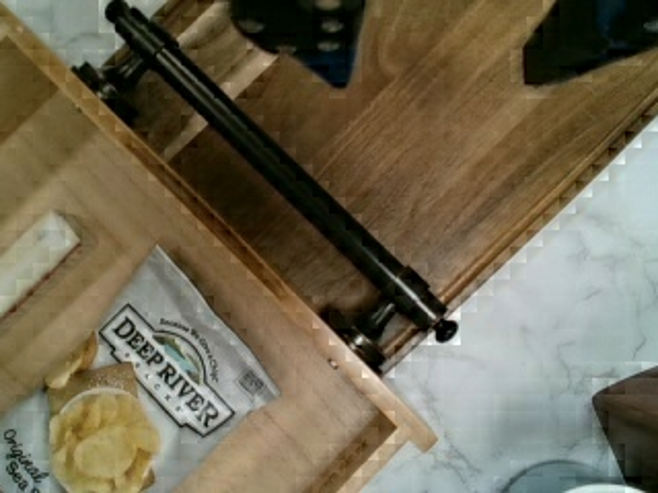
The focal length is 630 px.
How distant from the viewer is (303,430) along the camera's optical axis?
0.431 meters

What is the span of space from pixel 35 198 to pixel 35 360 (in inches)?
4.51

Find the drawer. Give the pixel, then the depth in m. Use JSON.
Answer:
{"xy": [72, 268], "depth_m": 0.445}

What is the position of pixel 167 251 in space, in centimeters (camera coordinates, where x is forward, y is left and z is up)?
(44.3, 11.3, -0.4)

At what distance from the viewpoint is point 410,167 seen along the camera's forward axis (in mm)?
461

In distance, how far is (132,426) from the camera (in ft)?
1.289

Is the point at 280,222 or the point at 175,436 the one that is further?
the point at 280,222

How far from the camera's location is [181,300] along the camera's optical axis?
0.421 m

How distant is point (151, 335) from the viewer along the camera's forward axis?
1.342ft

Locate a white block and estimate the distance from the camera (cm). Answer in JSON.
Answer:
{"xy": [3, 284], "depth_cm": 41.1}

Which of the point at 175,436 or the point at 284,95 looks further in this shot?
the point at 284,95

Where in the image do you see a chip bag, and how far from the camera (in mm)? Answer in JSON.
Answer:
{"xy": [147, 401], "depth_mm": 396}

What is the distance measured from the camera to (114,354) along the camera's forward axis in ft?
1.328

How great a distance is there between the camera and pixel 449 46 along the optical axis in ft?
1.529

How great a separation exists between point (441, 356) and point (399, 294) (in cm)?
10.3

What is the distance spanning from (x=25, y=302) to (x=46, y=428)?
0.304ft

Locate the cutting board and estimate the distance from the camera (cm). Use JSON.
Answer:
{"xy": [445, 175], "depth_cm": 45.9}

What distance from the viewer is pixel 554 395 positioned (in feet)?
1.506

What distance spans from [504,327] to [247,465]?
0.206m

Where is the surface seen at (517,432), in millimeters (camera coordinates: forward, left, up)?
(458, -134, -132)
